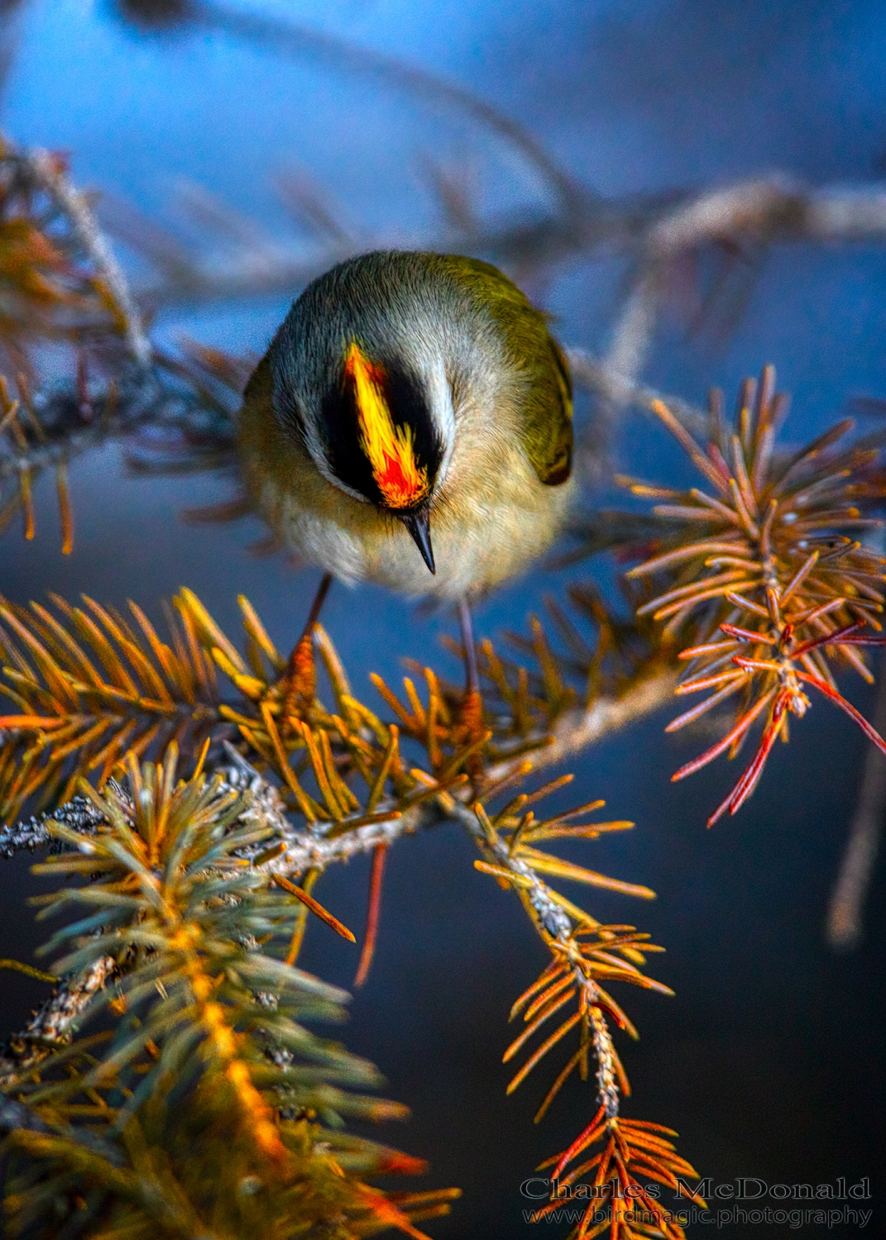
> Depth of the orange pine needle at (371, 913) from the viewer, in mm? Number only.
128
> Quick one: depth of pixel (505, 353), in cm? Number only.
17.3
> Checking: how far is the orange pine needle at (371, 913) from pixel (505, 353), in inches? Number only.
3.7
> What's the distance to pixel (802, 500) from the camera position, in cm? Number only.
13.5
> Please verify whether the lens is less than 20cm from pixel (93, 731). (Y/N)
Y.
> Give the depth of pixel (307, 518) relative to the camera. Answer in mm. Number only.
156
